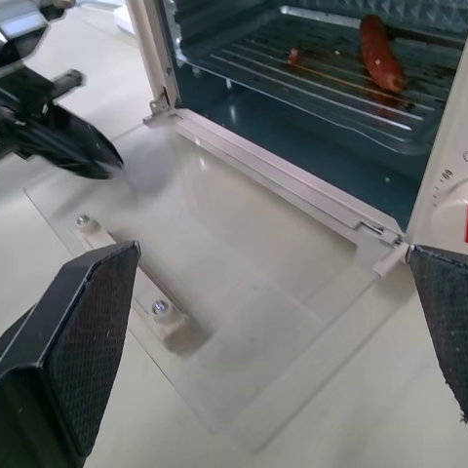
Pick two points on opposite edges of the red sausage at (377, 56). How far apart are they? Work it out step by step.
Actual size ≈ 2.2 cm
Endpoints: (364, 62), (391, 51)
Size in pixels = √((391 − 364)² + (62 − 51)²) = 29 px
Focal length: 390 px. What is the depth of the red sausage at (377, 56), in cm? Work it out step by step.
Depth = focal length × actual size / size in pixels = 390 × 2.2 / 29 = 29.6 cm
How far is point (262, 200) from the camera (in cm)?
31.1
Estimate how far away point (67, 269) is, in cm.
7.8
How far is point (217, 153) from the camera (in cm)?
33.6
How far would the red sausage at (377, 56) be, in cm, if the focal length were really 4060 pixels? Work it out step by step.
Depth = focal length × actual size / size in pixels = 4060 × 2.2 / 29 = 308.0 cm
